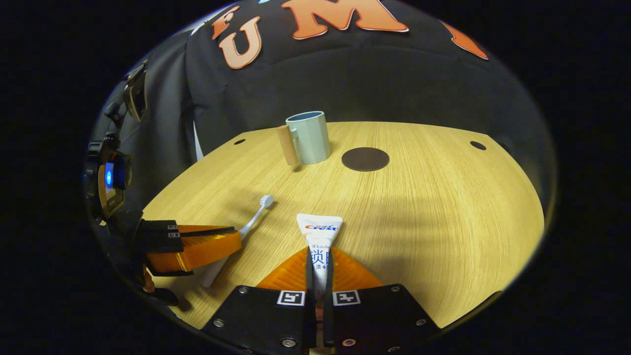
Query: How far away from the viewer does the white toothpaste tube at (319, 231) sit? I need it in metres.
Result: 0.151m
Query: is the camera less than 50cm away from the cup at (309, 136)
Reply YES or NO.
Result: YES
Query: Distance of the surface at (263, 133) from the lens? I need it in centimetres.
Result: 55.8cm
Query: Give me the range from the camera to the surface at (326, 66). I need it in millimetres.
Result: 359mm
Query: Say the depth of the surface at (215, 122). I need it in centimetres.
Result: 66.5cm
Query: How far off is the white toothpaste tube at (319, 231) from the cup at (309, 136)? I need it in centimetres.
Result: 18.4cm
